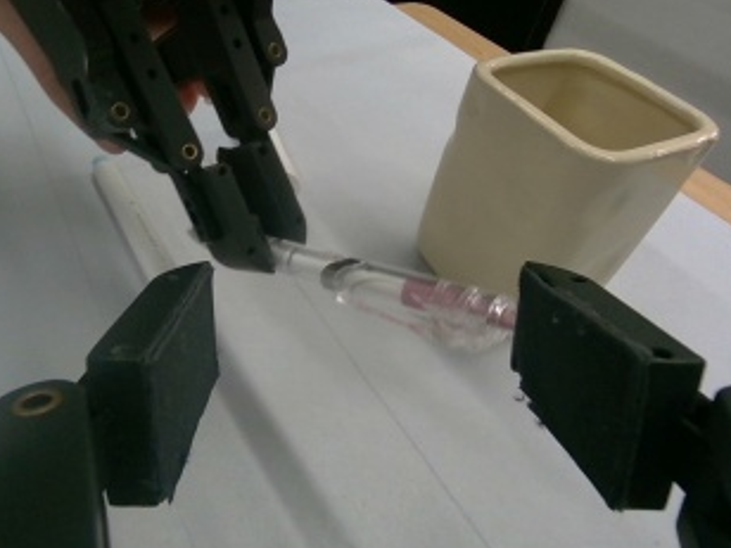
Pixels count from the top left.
Relative to the camera, the pen at (388, 290) sits at a depth of 14.7 cm.
By my estimate, pixel (361, 17) is 52.5 cm from the camera.
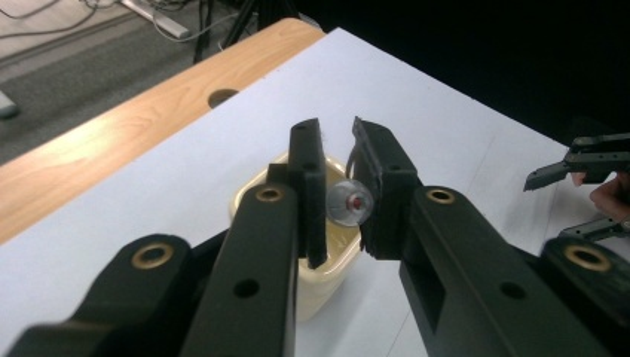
Relative to the camera, pixel (327, 109) sits at a depth of 41.8 cm.
By my estimate, pixel (345, 338) is 25.8 cm from the camera.
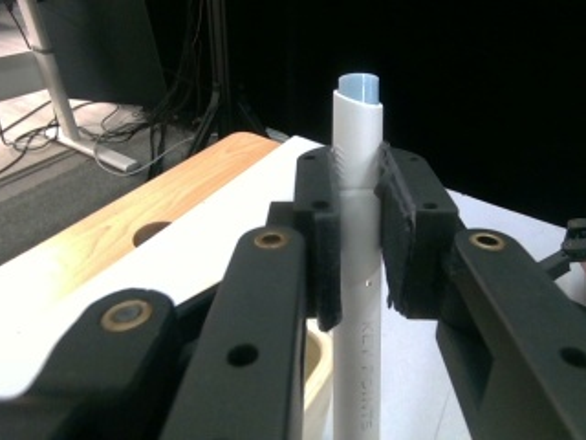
Relative to the camera, the pen at (358, 248) sits at a depth of 10.2 cm.
By my estimate, pixel (59, 332) is 31.2 cm from the camera.
